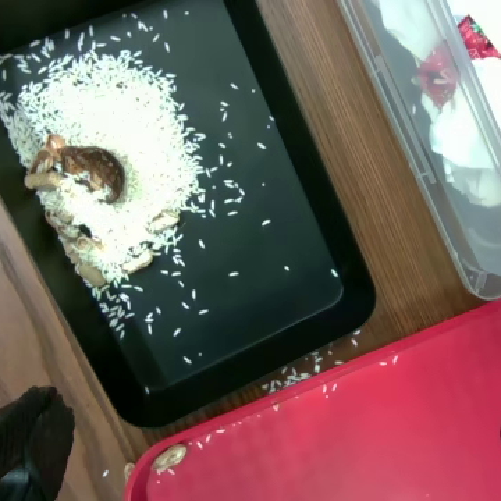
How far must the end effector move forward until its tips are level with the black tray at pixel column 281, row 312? I'd say 21.5 centimeters.
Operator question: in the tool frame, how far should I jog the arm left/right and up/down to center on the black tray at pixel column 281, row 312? It's 0.4 centimeters to the left and 11.9 centimeters down in the gripper's frame.
